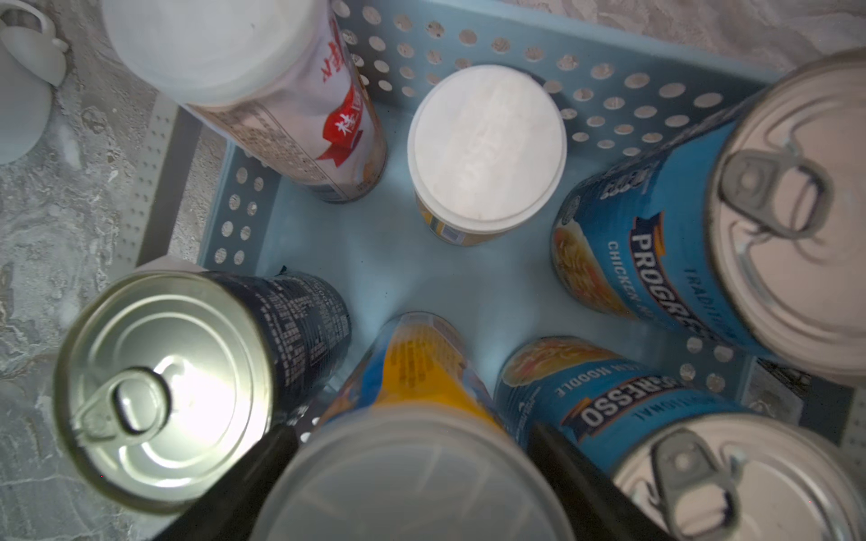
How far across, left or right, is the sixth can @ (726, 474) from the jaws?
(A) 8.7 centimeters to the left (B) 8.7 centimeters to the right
B
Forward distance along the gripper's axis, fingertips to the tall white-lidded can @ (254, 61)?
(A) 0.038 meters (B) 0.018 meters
A
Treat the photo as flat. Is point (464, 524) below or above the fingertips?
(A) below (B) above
A
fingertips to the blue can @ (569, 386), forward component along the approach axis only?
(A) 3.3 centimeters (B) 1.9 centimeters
A
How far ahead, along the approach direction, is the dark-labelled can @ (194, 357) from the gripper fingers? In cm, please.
1.3 centimeters
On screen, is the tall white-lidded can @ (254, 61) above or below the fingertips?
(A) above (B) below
A
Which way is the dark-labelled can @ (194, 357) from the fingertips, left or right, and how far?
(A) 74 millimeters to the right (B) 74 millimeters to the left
B
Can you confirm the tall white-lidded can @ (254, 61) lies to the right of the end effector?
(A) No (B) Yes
A
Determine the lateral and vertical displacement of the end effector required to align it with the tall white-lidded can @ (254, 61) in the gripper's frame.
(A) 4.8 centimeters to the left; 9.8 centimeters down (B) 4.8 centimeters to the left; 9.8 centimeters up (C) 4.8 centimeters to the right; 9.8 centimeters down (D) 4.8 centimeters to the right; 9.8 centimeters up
B
